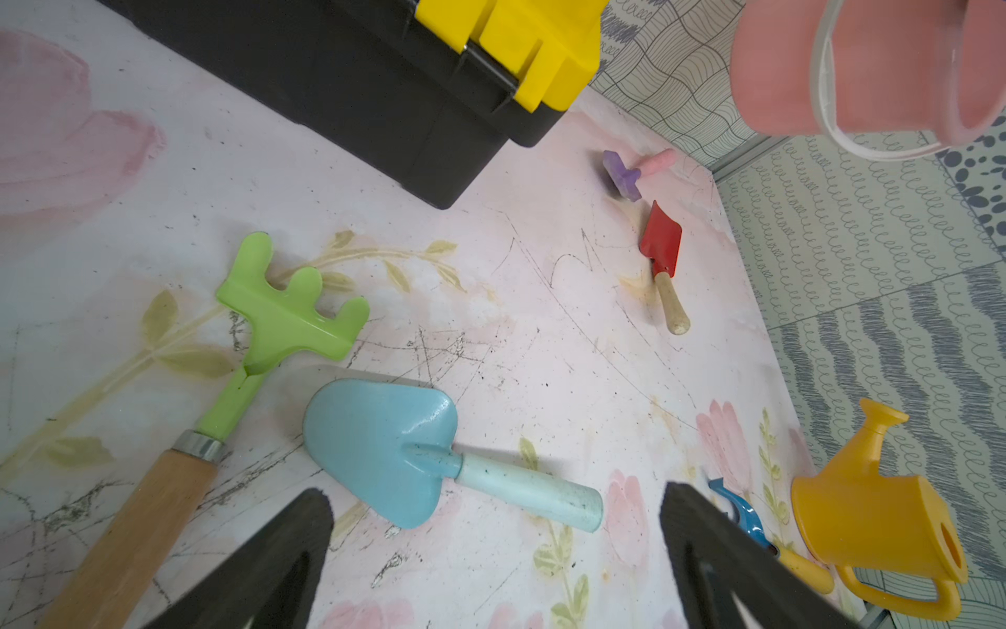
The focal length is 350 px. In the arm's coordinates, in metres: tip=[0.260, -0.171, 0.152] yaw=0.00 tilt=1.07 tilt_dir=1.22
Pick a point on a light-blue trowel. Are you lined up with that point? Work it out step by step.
Light-blue trowel: pixel (380, 446)
Going straight down, the gripper lands at: (372, 508)
Offset right in the image ≈ 0.000 m
Offset up in the image ≈ 0.029 m
Image right, in the arm's axes = (cos(yaw), sin(yaw)) = (cos(0.00), sin(0.00)) = (1.000, 0.000)
Image up, in the arm's axes = (-sin(yaw), cos(yaw)) = (0.000, 1.000)
Move = offset right · image right + offset up · image up = 0.000 · (1.000, 0.000) + 0.029 · (0.000, 1.000) = (0.000, 0.029) m
Target = tip + move = (0.260, -0.171) + (0.000, 0.029) = (0.260, -0.142) m
Length of the move = √(0.000² + 0.029²) = 0.029 m
Lined up (within 0.02 m)? 0.029 ≥ 0.02, so no
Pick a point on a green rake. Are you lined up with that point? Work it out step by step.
Green rake: pixel (289, 315)
Going straight down, the gripper lands at: (372, 508)
Offset right in the image ≈ -0.061 m
Offset up in the image ≈ 0.088 m
Image right, in the arm's axes = (cos(yaw), sin(yaw)) = (cos(0.00), sin(0.00)) = (1.000, 0.000)
Image up, in the arm's axes = (-sin(yaw), cos(yaw)) = (0.000, 1.000)
Move = offset right · image right + offset up · image up = -0.061 · (1.000, 0.000) + 0.088 · (0.000, 1.000) = (-0.061, 0.088) m
Target = tip + move = (0.260, -0.171) + (-0.061, 0.088) = (0.199, -0.083) m
Length of the move = √((-0.061)² + 0.088²) = 0.107 m
Lined up (within 0.02 m)? 0.107 ≥ 0.02, so no
